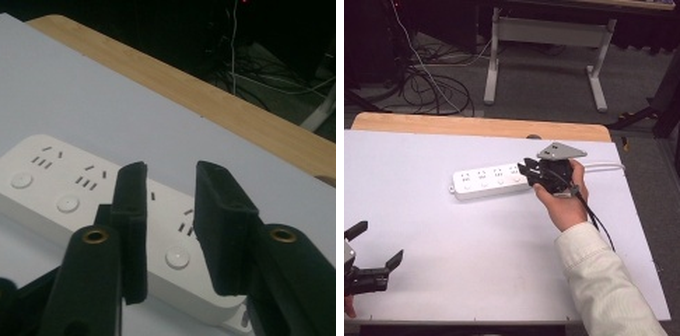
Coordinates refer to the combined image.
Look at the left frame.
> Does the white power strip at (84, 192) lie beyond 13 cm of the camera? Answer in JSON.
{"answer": true}
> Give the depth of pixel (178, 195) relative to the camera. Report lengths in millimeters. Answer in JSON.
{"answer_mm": 222}
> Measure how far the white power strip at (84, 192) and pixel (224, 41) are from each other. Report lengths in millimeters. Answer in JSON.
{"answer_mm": 1755}
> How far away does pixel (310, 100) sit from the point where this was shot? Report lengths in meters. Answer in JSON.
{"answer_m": 1.632}
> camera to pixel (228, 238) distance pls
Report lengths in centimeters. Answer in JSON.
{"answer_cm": 7.8}
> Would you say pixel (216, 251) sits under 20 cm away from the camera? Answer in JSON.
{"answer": true}
